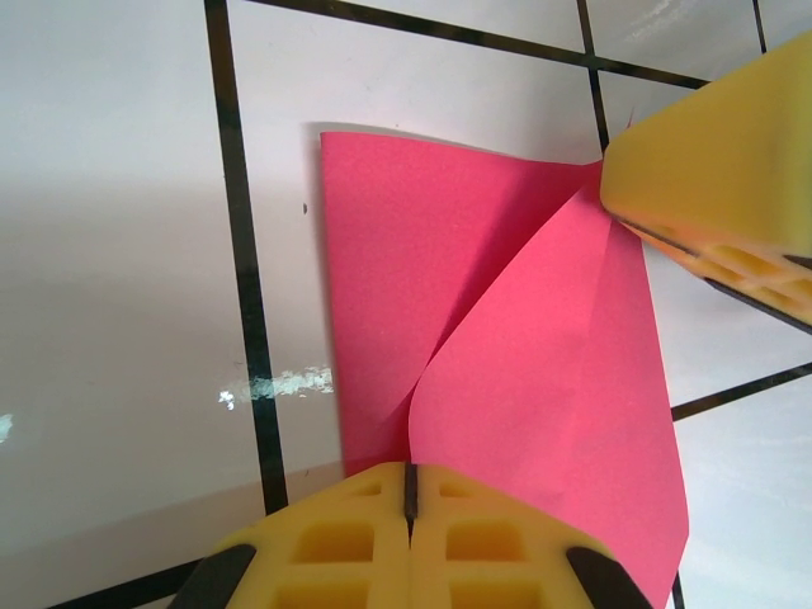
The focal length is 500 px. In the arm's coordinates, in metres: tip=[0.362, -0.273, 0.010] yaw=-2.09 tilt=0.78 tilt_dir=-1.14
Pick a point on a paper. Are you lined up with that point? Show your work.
Paper: at (495, 330)
Spot straight below the gripper: (402, 487)
Gap right in the image: about 0.022 m
Gap up in the image: about 0.031 m
Image right, in the arm's axes = (cos(yaw), sin(yaw)) = (cos(-2.09), sin(-2.09)) = (-0.496, -0.868)
Image up, in the arm's axes = (-sin(yaw), cos(yaw)) = (0.868, -0.496)
Move = gap right * image right + gap up * image up = 0.022 * (-0.496, -0.868) + 0.031 * (0.868, -0.496) = (0.016, -0.034) m
Target = tip + move = (0.362, -0.273) + (0.016, -0.034) = (0.378, -0.307) m
Length of the move = sqrt(0.016^2 + (-0.034)^2) = 0.038 m
Lined up (within 0.02 m)? 0.038 >= 0.02, so no
